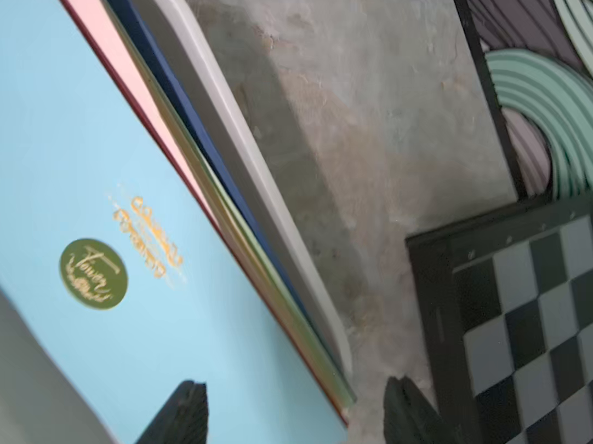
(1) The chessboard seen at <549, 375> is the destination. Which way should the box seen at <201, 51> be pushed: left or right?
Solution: right
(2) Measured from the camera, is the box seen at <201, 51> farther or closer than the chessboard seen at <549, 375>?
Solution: closer
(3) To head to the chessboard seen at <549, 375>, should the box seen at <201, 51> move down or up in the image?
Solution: down
